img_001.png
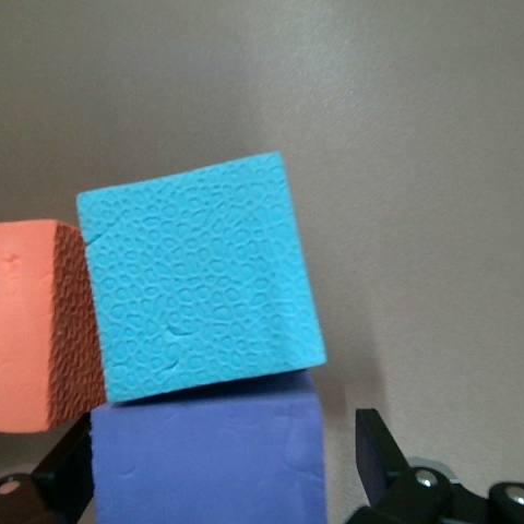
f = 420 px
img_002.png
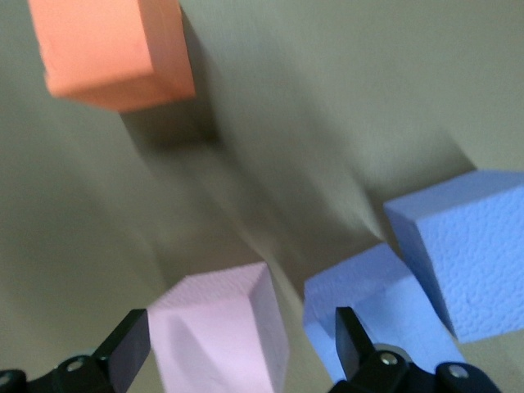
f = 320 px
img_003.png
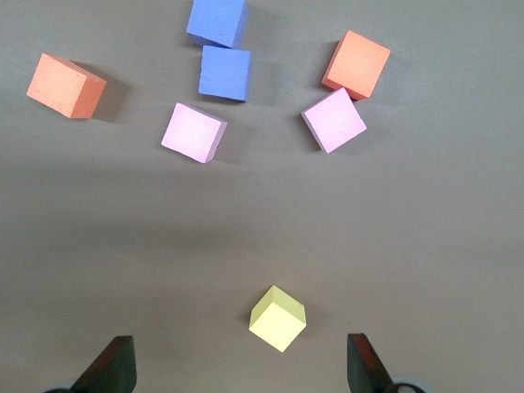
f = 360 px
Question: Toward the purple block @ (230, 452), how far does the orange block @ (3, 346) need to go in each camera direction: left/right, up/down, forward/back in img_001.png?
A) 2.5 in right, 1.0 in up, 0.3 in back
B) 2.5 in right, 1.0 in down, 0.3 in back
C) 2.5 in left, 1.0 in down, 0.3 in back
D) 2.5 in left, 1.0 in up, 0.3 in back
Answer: B

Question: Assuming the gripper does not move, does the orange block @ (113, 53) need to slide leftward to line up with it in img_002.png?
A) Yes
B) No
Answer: B

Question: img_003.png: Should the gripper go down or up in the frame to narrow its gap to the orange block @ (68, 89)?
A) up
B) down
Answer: A

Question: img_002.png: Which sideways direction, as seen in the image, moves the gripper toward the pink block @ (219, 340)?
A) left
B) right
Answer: A

